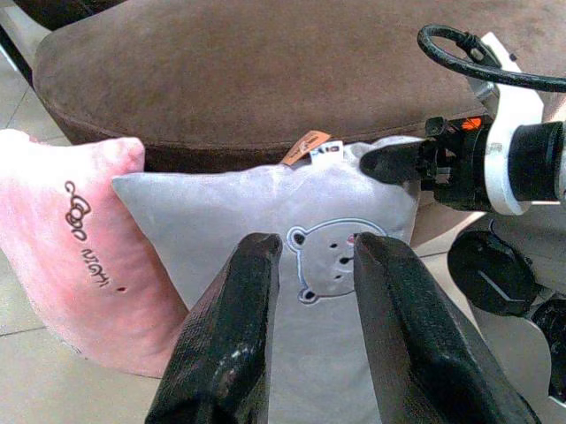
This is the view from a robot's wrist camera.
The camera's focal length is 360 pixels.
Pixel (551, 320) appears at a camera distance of 33.0 cm.
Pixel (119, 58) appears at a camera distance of 38.8 cm.
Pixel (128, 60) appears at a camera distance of 38.3 cm.
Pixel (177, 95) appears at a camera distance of 35.3 cm.
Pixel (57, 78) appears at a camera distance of 41.6 cm.
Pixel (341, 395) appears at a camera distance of 42.9 cm.
